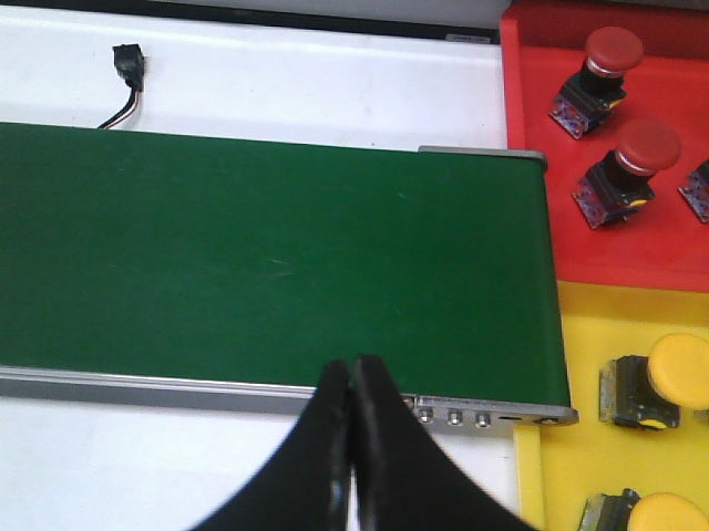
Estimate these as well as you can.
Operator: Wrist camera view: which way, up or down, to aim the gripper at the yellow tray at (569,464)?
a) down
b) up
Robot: a)
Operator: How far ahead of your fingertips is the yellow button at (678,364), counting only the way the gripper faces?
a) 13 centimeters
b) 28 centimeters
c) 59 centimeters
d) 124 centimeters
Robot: a)
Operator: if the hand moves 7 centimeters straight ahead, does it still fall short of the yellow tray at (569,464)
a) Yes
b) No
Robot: a)
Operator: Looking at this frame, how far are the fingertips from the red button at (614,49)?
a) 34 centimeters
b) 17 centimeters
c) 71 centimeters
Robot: a)
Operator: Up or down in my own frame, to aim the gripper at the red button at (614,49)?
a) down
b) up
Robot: b)
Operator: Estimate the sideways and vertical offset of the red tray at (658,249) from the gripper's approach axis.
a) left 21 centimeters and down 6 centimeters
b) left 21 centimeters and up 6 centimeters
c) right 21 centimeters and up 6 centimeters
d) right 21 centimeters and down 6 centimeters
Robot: d)
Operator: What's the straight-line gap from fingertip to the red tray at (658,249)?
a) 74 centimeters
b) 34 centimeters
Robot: b)
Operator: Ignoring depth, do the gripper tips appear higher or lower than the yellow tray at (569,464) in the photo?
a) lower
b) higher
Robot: b)
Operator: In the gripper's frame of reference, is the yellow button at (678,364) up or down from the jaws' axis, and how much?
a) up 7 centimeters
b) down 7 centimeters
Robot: b)
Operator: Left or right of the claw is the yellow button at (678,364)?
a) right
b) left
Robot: a)
